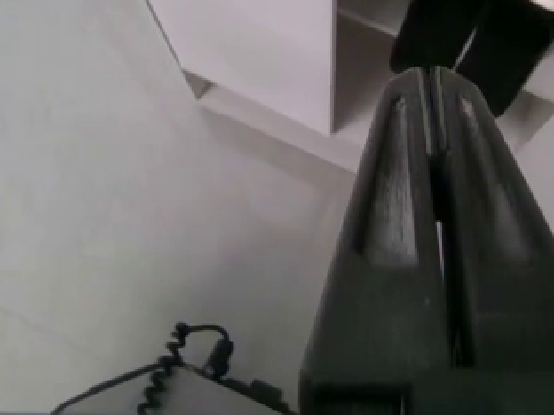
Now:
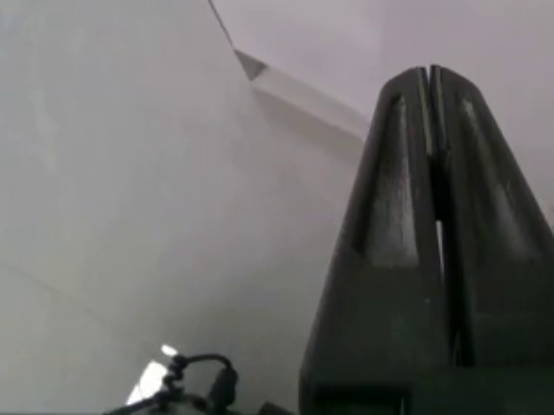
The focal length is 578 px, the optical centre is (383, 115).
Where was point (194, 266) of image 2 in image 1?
[146, 279]
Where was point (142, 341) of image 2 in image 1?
[101, 352]
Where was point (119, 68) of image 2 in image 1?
[67, 90]
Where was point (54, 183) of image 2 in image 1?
[1, 205]
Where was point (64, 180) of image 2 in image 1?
[12, 201]
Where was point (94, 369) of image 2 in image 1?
[47, 387]
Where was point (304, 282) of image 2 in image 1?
[255, 288]
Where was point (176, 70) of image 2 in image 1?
[124, 90]
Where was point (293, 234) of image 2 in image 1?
[243, 243]
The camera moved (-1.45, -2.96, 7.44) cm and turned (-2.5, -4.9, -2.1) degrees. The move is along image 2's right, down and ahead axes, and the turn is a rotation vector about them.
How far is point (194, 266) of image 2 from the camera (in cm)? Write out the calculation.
Same point in image 1: (146, 279)
Lens distortion: small
Corrected for the turn = (146, 279) rotated by (2.5, 4.9, 2.1) degrees = (199, 240)
Shift in y = 240 - 266 = -26 px
Pixels from centre = 240 - 115 = 125 px
Depth = (focal length · move down - pixels from centre · move ahead) / shift = (578 · (-2.96) - 125 · 7.44) / (-26) = (-1710.88 - 930) / (-26) = -2640.88 / (-26) = 101.6 cm
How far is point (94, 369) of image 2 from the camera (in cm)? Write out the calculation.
Same point in image 1: (47, 387)
Lens distortion: small
Corrected for the turn = (47, 387) rotated by (2.5, 4.9, 2.1) degrees = (107, 335)
Shift in y = 335 - 369 = -34 px
Pixels from centre = 335 - 115 = 220 px
Depth = (focal length · move down - pixels from centre · move ahead) / shift = (578 · (-2.96) - 220 · 7.44) / (-34) = (-1710.88 - 1636.8) / (-34) = -3347.68 / (-34) = 98.5 cm
